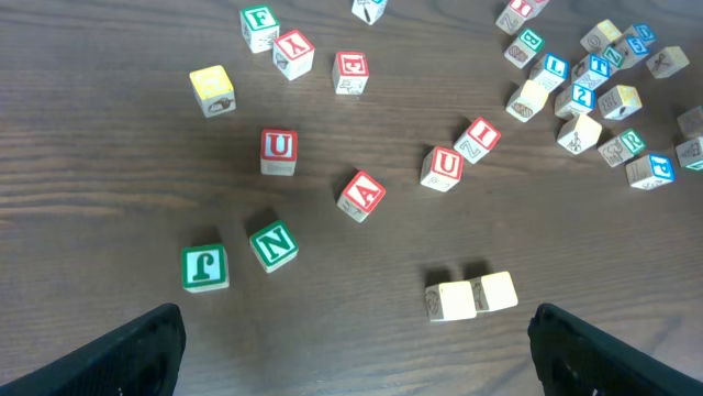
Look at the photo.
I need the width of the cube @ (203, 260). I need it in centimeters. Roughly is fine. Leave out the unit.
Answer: 3
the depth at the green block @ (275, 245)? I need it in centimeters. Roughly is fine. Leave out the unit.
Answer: 28
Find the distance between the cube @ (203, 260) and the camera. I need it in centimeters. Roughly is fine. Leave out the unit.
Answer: 27
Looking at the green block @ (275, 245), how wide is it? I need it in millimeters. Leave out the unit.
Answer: 31
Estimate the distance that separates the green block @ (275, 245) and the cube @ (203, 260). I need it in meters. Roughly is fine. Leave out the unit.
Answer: 0.05
